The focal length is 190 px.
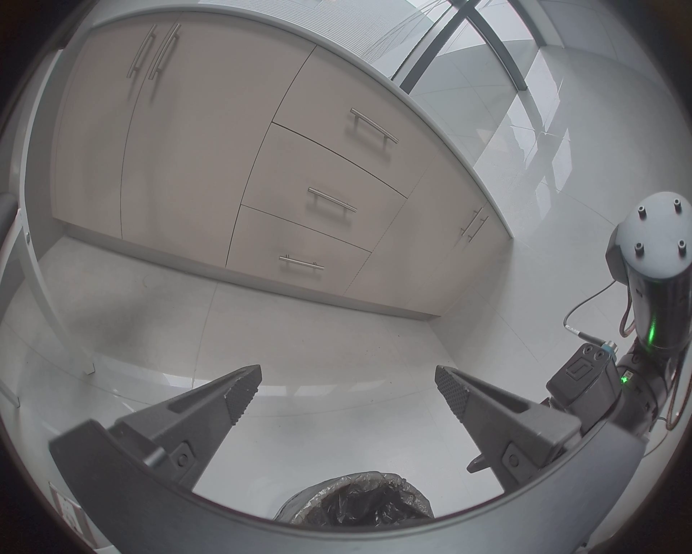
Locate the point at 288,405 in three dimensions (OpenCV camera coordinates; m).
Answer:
(-0.153, 0.345, 0.426)

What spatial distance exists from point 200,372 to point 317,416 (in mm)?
333

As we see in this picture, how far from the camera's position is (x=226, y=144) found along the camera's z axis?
33.3 cm

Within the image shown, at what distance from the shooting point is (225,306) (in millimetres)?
560

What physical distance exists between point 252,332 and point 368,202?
1.796 feet

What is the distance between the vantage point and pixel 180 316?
43.4 centimetres

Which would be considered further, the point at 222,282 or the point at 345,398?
the point at 222,282

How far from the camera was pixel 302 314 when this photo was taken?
72.5 centimetres

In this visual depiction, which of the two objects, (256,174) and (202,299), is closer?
(256,174)

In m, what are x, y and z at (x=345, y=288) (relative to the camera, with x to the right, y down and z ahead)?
(-0.003, 0.042, 0.744)

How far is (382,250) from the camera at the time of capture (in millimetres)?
673

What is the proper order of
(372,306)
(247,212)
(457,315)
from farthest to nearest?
(457,315) > (372,306) > (247,212)

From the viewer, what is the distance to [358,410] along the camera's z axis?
50.8 cm

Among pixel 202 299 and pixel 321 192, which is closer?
pixel 321 192

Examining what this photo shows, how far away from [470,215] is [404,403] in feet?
2.641

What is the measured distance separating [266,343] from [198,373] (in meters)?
0.223

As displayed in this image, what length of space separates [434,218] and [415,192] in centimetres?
14.8

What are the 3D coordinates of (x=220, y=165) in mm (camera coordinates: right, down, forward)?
(-309, -274, 359)

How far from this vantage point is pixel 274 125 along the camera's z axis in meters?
0.343

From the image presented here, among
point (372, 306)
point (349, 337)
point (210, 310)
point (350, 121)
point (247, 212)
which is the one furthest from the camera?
point (372, 306)

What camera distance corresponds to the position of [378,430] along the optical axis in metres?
0.477

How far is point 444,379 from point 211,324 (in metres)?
0.621

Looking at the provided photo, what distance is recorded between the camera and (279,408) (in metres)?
0.408
